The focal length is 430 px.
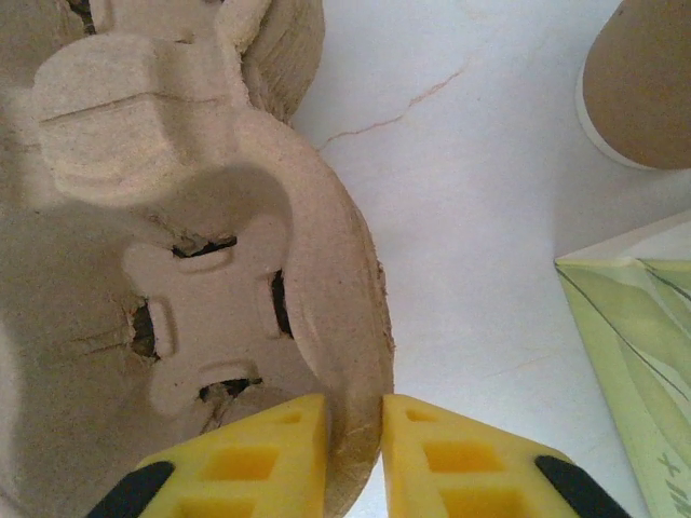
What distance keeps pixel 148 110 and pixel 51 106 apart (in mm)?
23

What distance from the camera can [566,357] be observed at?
0.563 ft

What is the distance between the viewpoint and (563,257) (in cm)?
16.9

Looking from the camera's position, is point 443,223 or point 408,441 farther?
point 443,223

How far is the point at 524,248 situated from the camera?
6.79 inches

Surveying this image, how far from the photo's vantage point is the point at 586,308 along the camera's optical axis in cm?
15.6

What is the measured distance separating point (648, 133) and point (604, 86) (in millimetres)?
22

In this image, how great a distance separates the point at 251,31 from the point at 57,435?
0.10 metres

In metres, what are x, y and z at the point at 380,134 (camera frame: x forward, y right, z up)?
(0.177, 0.014, 0.052)

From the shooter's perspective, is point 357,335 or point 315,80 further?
point 315,80

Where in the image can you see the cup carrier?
(162, 270)

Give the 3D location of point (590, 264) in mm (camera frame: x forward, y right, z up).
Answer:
(144, 83, -2)

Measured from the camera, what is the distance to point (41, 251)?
10.1cm

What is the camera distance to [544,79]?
17.1 cm

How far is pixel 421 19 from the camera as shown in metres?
0.17

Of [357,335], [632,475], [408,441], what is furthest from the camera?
[632,475]

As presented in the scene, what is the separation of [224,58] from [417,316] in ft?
0.40

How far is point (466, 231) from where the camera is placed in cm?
17.4
